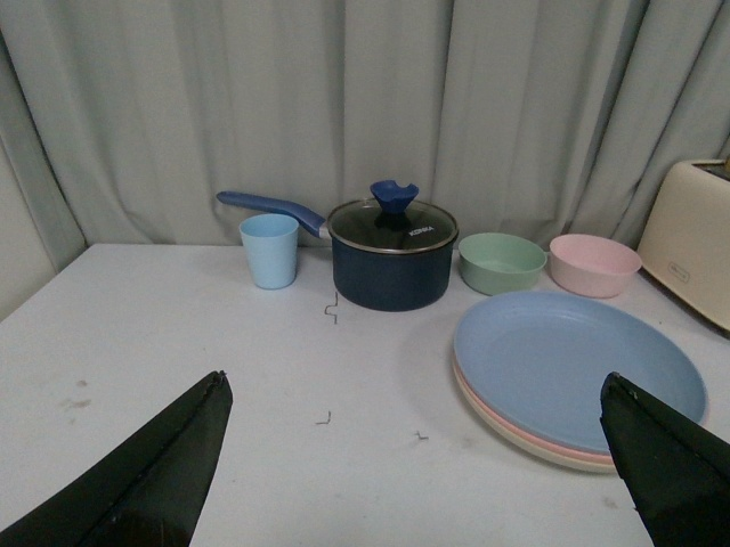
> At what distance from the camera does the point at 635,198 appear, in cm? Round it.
66 centimeters
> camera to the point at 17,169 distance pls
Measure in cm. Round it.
57 centimeters
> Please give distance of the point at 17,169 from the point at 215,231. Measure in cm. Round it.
25 centimeters
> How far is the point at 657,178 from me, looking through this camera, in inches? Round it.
25 inches
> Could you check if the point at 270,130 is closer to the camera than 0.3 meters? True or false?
false
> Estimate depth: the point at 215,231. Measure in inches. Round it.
27 inches
